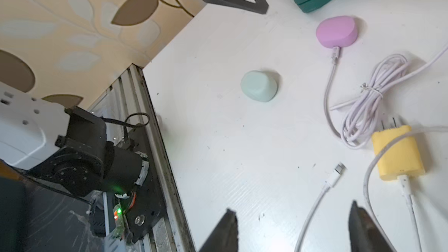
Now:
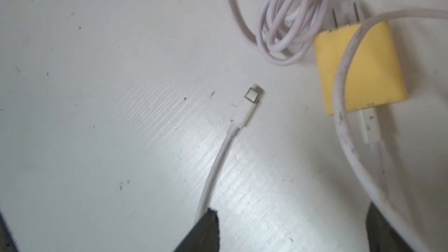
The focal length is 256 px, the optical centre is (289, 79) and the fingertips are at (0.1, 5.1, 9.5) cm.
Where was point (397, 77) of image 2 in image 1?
[417, 159]
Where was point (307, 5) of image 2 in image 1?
[366, 118]
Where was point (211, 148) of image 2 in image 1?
[312, 197]
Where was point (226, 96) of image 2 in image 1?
[322, 167]
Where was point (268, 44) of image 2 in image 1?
[346, 137]
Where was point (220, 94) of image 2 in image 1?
[319, 165]
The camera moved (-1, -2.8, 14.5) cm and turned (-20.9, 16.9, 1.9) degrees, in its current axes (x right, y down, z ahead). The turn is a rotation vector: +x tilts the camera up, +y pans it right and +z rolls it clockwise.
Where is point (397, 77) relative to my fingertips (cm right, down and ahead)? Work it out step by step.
Same point in image 1: (417, 159)
Lens distortion: small
Without the rotation = (417, 159) rotated by (20.9, -16.9, -1.9) degrees = (330, 57)
Shift in x = 330 - 397 = -67 px
Pixels from centre = 330 - 289 = 41 px
Depth = (focal length × move right - pixels from centre × move ahead) / shift = (256 × (-1) - 41 × 14.5) / (-67) = (-256 - 594.5) / (-67) = -850.5 / (-67) = 12.7 cm
Right of the camera = (x - centre x) × depth / focal length = (397 - 289) × 12.7 / 256 = 5.4 cm
Down from the camera = (y - centre y) × depth / focal length = (77 - 79) × 12.7 / 256 = -0.1 cm
Offset = (right, down, depth) - fingertips = (5.4, -0.1, 12.7) - (0.1, 5.1, 9.5) = (5.3, -5.2, 3.2) cm
Would the fingertips close on that exact spot? no
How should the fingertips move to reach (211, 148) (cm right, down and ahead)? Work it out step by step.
Same point in image 1: (312, 197)
Lens distortion: small, but non-square pixels can throw off triangulation
Depth ≈ 16.6 cm
Right of the camera ≈ -5.1 cm
Down from the camera ≈ 4.1 cm
Offset = (right, down, depth) - fingertips = (-5.1, 4.1, 16.6) - (0.1, 5.1, 9.5) = (-5.2, -1.0, 7.1) cm
Would the fingertips close on that exact spot? no
